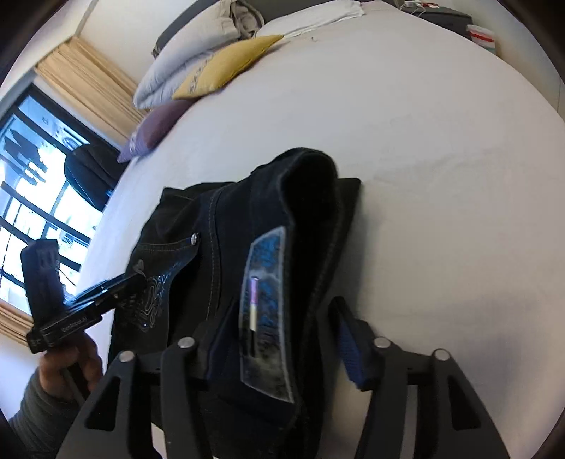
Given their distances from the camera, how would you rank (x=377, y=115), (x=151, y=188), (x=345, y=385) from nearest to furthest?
1. (x=345, y=385)
2. (x=377, y=115)
3. (x=151, y=188)

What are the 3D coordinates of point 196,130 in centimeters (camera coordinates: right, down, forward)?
(-23.2, -31.0, 49.7)

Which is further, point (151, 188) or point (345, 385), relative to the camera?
point (151, 188)

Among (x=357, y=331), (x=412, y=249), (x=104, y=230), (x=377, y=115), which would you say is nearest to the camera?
(x=357, y=331)

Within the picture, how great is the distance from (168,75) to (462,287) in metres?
1.675

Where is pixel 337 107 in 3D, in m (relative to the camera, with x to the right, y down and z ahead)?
(0.072, -0.181, 0.240)

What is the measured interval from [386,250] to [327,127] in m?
0.170

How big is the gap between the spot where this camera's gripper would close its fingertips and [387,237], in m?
0.086

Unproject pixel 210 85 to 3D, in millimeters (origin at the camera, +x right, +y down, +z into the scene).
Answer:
(-265, -583, 611)

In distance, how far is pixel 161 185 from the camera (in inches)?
17.21

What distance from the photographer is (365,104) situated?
0.216m

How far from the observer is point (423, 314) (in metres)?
0.110

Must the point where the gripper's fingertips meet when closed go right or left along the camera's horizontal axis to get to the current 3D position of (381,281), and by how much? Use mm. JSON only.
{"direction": "right", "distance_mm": 65}

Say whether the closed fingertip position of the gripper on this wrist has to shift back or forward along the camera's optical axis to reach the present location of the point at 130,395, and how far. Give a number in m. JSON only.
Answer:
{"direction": "back", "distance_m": 0.085}

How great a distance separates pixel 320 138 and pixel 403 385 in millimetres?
241

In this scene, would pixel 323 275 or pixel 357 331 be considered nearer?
pixel 357 331

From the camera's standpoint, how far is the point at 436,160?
14.3 centimetres

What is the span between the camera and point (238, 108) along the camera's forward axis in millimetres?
410

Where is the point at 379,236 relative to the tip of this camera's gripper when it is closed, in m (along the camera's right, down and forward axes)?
(0.069, -0.043, 0.017)

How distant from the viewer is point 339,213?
0.119m

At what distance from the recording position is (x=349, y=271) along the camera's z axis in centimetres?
14.8

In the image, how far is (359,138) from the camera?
19.7cm

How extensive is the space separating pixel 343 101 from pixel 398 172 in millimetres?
156

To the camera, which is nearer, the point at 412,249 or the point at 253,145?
the point at 412,249

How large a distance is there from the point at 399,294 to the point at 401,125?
0.172 m

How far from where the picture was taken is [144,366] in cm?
6.3

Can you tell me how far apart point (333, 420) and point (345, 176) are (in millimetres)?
193
